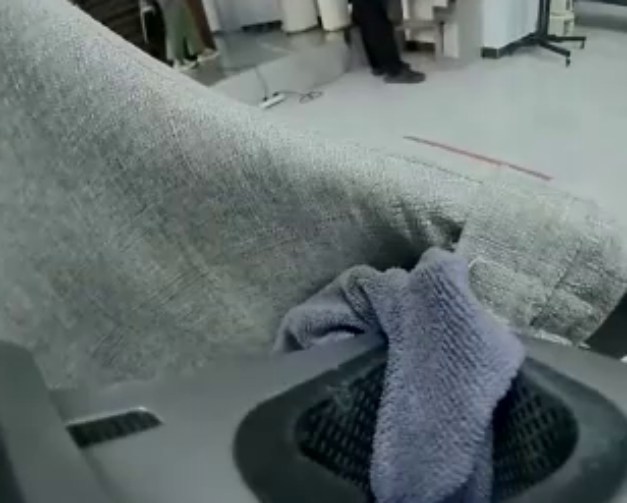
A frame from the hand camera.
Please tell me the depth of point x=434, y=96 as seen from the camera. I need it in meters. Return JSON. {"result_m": 1.638}
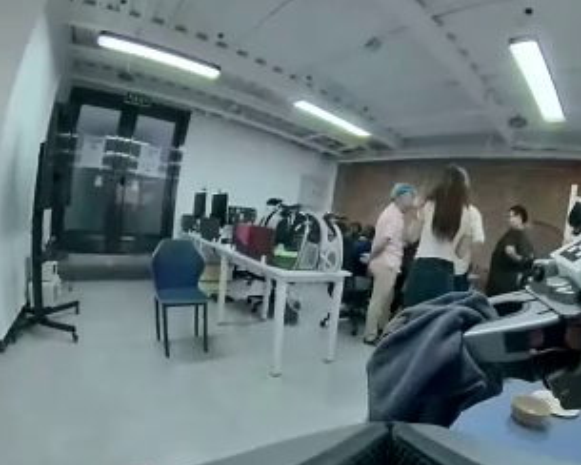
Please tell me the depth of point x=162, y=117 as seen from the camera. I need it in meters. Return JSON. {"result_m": 5.026}
